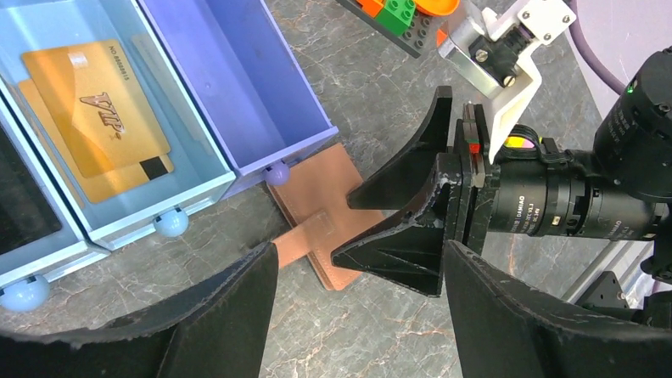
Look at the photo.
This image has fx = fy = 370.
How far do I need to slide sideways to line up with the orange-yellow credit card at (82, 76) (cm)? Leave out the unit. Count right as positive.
-18.0
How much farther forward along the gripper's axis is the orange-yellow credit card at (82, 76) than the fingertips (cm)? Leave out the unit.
13.5
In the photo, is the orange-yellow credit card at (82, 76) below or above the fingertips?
above
